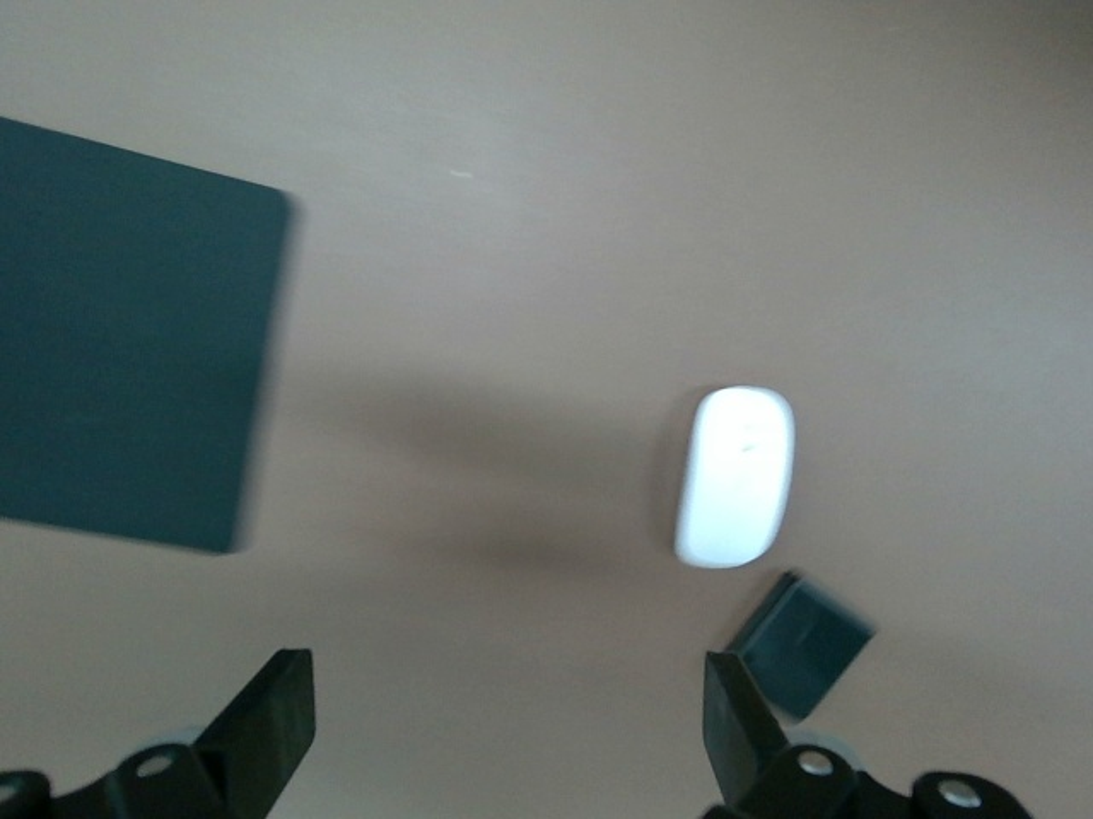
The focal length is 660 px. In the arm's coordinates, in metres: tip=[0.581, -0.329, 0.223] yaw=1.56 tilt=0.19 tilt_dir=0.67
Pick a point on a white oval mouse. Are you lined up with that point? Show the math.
White oval mouse: at (735, 476)
Going straight down, the gripper lands at: (485, 432)
Gap right in the picture ≈ 0.148 m
Gap up in the picture ≈ -0.033 m
Picture right, in the arm's axes = (cos(yaw), sin(yaw)) = (cos(1.56), sin(1.56)) = (0.011, 1.000)
Picture up, in the arm's axes = (-sin(yaw), cos(yaw)) = (-1.000, 0.011)
Move = gap right × picture right + gap up × picture up = 0.148 × (0.011, 1.000) + (-0.033) × (-1.000, 0.011) = (0.035, 0.148) m
New position = tip + move = (0.581, -0.329) + (0.035, 0.148) = (0.616, -0.181) m
Length of the move = √(0.035² + 0.148²) = 0.152 m
Lined up (within 0.02 m)? 0.152 ≥ 0.02, so no
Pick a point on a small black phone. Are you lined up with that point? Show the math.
Small black phone: at (803, 642)
Going straight down, the gripper lands at: (485, 432)
Gap right in the picture ≈ 0.205 m
Gap up in the picture ≈ -0.157 m
Picture right, in the arm's axes = (cos(yaw), sin(yaw)) = (cos(1.56), sin(1.56)) = (0.011, 1.000)
Picture up, in the arm's axes = (-sin(yaw), cos(yaw)) = (-1.000, 0.011)
Move = gap right × picture right + gap up × picture up = 0.205 × (0.011, 1.000) + (-0.157) × (-1.000, 0.011) = (0.159, 0.203) m
New position = tip + move = (0.581, -0.329) + (0.159, 0.203) = (0.740, -0.126) m
Length of the move = √(0.159² + 0.203²) = 0.258 m
Lined up (within 0.02 m)? 0.258 ≥ 0.02, so no
